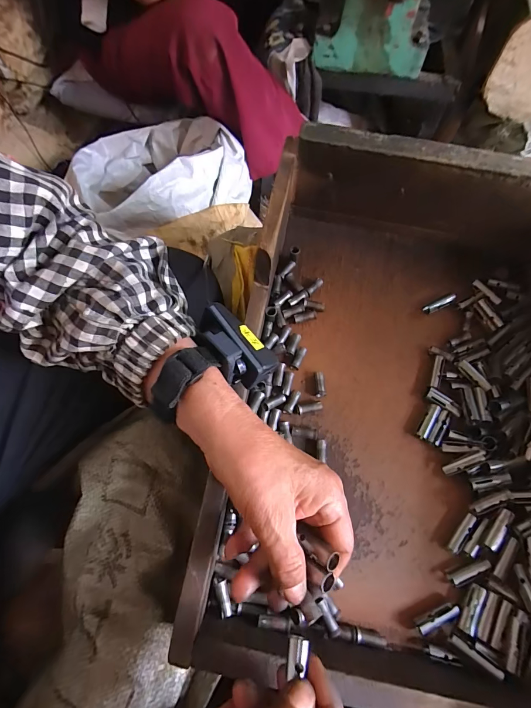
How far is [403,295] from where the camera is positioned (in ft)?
1.261

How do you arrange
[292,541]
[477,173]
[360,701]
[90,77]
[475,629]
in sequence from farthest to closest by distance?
[90,77] > [477,173] > [475,629] > [360,701] > [292,541]

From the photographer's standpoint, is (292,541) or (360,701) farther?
(360,701)

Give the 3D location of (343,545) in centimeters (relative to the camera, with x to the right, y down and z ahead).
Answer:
(5.0, 12.3, 21.3)

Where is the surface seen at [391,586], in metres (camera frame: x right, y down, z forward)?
(0.109, 0.201, 0.288)

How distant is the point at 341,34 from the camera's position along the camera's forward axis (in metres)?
0.605

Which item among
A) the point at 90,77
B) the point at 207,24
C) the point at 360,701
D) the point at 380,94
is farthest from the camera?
the point at 90,77

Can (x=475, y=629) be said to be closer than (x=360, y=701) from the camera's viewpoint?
No

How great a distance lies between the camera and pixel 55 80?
817mm

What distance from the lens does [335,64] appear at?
0.648 m

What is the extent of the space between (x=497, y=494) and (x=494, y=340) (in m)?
0.158

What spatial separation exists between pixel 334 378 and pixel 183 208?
16.75 inches

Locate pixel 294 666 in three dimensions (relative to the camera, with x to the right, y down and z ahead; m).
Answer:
(0.017, 0.178, 0.191)

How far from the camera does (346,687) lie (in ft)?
0.722

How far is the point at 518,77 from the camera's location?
60.4 cm

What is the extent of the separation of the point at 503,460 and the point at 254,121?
2.386 ft

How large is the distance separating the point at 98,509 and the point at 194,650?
14.5 centimetres

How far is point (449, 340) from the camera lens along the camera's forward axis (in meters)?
0.363

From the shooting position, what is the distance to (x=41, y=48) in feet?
2.578

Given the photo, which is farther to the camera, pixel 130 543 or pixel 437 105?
pixel 437 105

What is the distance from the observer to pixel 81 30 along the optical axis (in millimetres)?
730

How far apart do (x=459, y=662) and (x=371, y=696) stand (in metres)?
0.093

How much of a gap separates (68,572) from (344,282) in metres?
0.393
